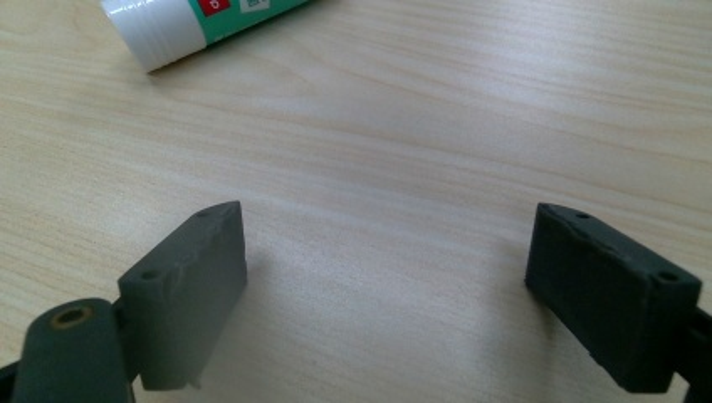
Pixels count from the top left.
How far back from the lens is pixel (x=200, y=61), in cm? -> 14.7 cm
Depth of pixel (x=590, y=130) minus depth of pixel (x=439, y=289), in cm? -> 2.8 cm
Which is further into the scene, pixel (x=561, y=306) or pixel (x=341, y=153)? -> pixel (x=341, y=153)
I need to know: is pixel (x=684, y=217) over 7 cm from the camera? True or false? -> true
What is the depth value of pixel (x=425, y=83), in cm? -> 14.2 cm
Please estimate how far pixel (x=439, y=289) lies from pixel (x=684, y=217). (in cm) -> 8.3 cm
